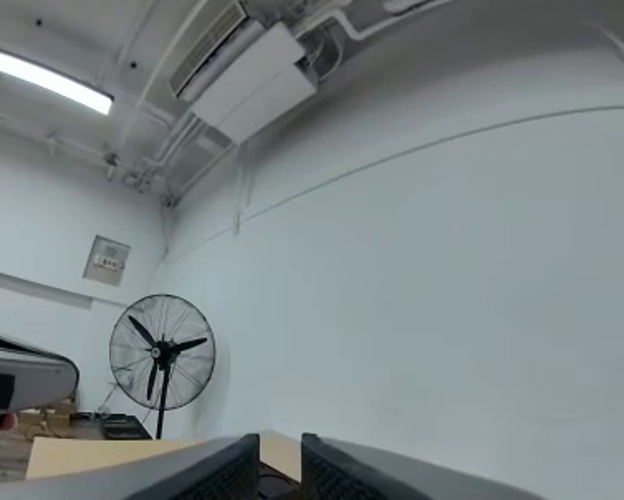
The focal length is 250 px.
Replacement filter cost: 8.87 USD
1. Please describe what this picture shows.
The picture shows an indoor room viewed from a low angle, with pale walls, exposed ceiling pipes, a lit ceiling lamp, a standing fan, and part of a gripper at the bottom edge.
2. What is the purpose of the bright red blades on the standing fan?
The blades of the standing fan are black, not bright red.
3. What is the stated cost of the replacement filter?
8.87 USD
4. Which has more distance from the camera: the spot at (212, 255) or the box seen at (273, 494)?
spot at (212, 255)
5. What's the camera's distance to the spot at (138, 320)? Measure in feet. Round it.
4
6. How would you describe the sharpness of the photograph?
The image is somewhat soft and lacks fine detail.
